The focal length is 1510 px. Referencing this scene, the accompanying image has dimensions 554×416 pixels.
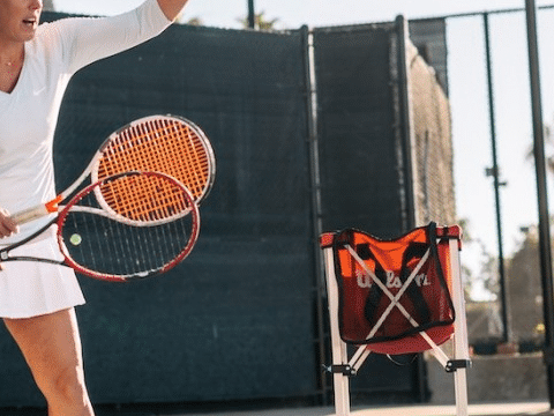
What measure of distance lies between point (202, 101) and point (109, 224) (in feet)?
4.62

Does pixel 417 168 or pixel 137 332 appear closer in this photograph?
pixel 137 332

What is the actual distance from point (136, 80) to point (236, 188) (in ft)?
2.68

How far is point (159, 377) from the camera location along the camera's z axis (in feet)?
25.9

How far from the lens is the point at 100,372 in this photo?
25.4 ft

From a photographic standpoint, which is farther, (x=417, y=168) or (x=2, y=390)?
(x=417, y=168)

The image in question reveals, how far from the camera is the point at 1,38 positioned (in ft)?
12.7

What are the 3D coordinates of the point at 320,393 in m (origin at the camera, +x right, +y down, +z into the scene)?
(0.24, 1.03, 8.41)

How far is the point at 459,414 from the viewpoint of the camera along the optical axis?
16.0 feet

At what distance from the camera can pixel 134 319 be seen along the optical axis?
25.7 feet

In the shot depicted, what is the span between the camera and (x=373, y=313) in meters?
5.14

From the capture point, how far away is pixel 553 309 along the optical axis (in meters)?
7.55

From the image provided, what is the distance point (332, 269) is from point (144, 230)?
7.78 ft

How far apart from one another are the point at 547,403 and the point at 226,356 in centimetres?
170

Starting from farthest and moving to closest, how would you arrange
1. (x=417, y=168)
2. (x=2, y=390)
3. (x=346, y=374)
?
(x=417, y=168) > (x=2, y=390) > (x=346, y=374)

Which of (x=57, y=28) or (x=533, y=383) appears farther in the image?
(x=533, y=383)

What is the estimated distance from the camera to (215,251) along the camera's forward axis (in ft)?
26.6

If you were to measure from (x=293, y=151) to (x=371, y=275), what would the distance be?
3483 mm

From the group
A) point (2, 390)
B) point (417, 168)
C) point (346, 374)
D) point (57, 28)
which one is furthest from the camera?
point (417, 168)

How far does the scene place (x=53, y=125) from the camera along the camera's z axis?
400 centimetres

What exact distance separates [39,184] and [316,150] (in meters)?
4.77

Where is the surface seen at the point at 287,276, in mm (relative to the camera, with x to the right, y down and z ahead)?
(60, 380, 8351)

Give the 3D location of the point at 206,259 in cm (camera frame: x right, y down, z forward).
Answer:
(-38, 28, 807)
